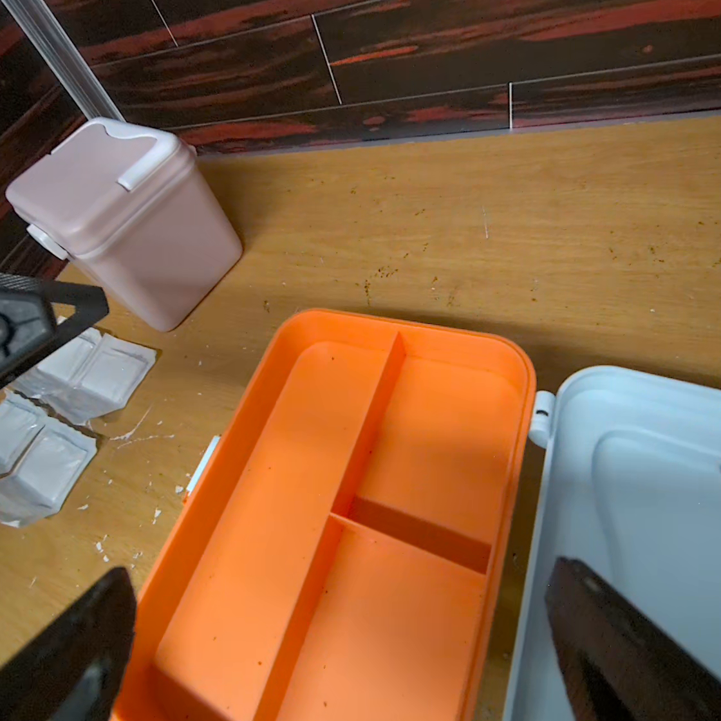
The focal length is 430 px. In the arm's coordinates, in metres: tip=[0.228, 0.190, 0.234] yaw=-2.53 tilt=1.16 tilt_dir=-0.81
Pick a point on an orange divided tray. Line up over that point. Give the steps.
Orange divided tray: pixel (317, 599)
Where the gripper would land: (424, 648)
Offset right in the picture ≈ -0.049 m
Offset up in the picture ≈ 0.019 m
Picture right, in the arm's axes = (cos(yaw), sin(yaw)) = (cos(-2.53), sin(-2.53)) = (-0.819, -0.574)
Picture up, in the arm's axes = (-sin(yaw), cos(yaw)) = (0.574, -0.819)
Move = offset right · picture right + offset up · picture up = -0.049 · (-0.819, -0.574) + 0.019 · (0.574, -0.819) = (0.051, 0.013) m
Goal = tip + move = (0.228, 0.190) + (0.051, 0.013) = (0.279, 0.203) m
Length of the move = √(0.051² + 0.013²) = 0.053 m
Lined up already (within 0.02 m)? 0.053 ≥ 0.02, so no
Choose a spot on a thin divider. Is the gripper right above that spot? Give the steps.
Thin divider: pixel (325, 551)
Where the gripper would land: (424, 648)
Offset right in the picture ≈ -0.042 m
Offset up in the picture ≈ 0.036 m
Picture right, in the arm's axes = (cos(yaw), sin(yaw)) = (cos(-2.53), sin(-2.53)) = (-0.819, -0.574)
Picture up, in the arm's axes = (-sin(yaw), cos(yaw)) = (0.574, -0.819)
Move = offset right · picture right + offset up · picture up = -0.042 · (-0.819, -0.574) + 0.036 · (0.574, -0.819) = (0.055, -0.005) m
Goal = tip + move = (0.228, 0.190) + (0.055, -0.005) = (0.283, 0.185) m
Length of the move = √(0.055² + (-0.005)²) = 0.055 m
Lined up (within 0.02 m)? 0.055 ≥ 0.02, so no
